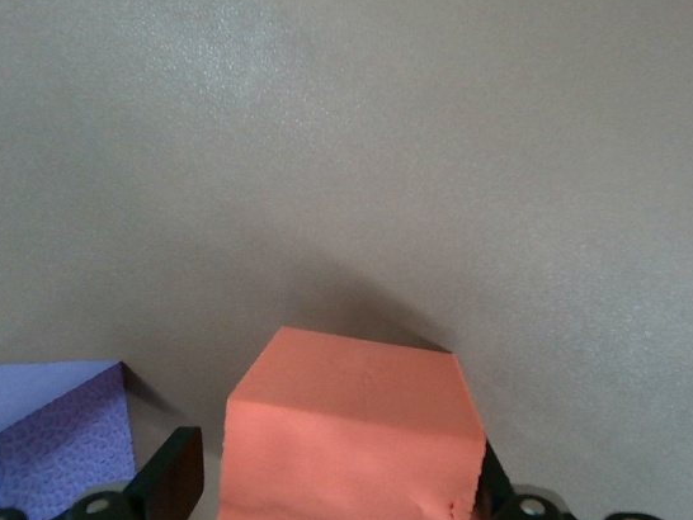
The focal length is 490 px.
the depth at the lilac cube @ [39, 429] in cm? A rough figure will do.
14
the depth at the orange cube @ [350, 462] in cm? A rough figure will do.
11
the depth at the point at [410, 313] in cm? A rough figure will do.
17
the depth at the point at [84, 419] in cm? A rough figure will do.
16
the depth at the point at [528, 76] in cm? A rough figure will do.
16
the depth at the point at [258, 292] in cm? A rough figure will do.
17
What distance is the point at [452, 99] from the camera at in cm? A rough figure will do.
16
